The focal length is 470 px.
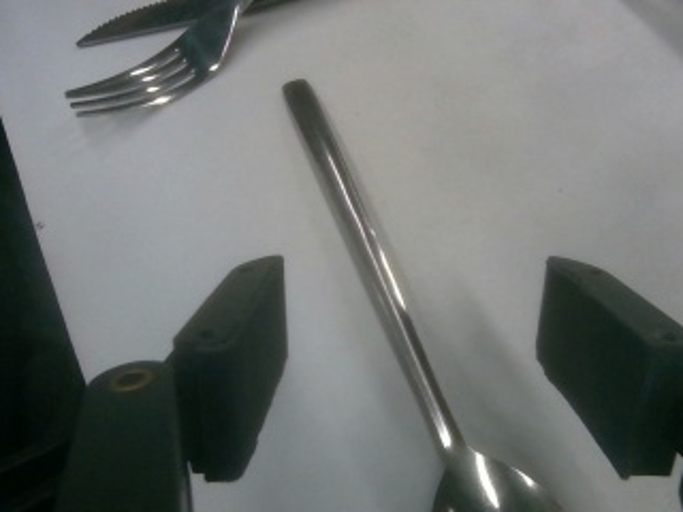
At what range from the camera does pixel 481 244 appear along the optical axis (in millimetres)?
138

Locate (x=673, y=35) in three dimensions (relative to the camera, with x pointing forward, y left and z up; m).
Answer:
(0.151, -0.114, 0.076)

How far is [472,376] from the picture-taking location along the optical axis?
4.98 inches

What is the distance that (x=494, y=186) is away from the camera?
144 mm

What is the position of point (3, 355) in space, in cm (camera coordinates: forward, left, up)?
(20.0, 13.9, -4.1)

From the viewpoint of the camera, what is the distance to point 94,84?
0.177m

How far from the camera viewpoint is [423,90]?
0.159 m

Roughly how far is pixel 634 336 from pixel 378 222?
3.49 inches

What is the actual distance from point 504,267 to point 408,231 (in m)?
0.031

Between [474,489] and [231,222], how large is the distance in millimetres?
106

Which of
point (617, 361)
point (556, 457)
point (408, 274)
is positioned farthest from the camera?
point (408, 274)

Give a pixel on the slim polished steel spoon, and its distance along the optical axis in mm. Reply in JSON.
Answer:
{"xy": [368, 257], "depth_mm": 143}

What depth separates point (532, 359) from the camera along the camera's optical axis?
0.125m

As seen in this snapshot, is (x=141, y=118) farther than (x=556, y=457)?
Yes

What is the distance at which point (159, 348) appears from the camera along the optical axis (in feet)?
0.472

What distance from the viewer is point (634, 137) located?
0.464 feet

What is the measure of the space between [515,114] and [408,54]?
1.75 inches

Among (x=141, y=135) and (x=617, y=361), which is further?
(x=141, y=135)
